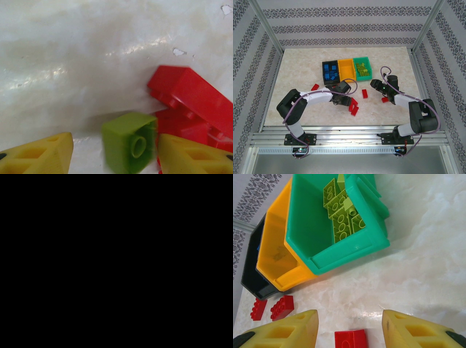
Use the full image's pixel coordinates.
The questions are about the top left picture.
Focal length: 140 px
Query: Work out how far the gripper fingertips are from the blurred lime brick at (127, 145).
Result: 13 millimeters
